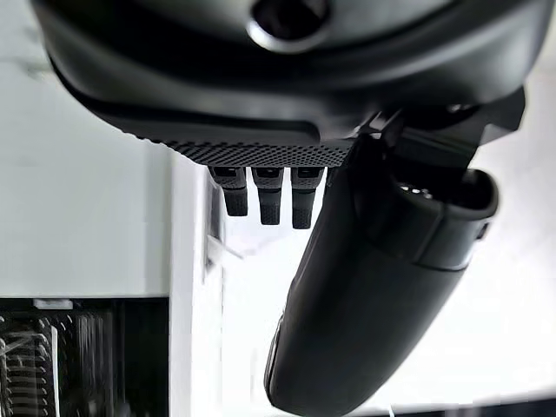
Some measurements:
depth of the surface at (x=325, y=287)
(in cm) 7.2 centimeters
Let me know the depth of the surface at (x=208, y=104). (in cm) 5.5 centimeters
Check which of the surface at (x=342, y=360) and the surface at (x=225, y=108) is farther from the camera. the surface at (x=342, y=360)
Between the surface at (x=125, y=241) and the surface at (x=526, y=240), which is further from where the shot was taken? the surface at (x=526, y=240)
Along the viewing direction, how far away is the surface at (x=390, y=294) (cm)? 6.2 centimeters
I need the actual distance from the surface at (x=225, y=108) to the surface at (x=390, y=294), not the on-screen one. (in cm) 5.6 centimeters
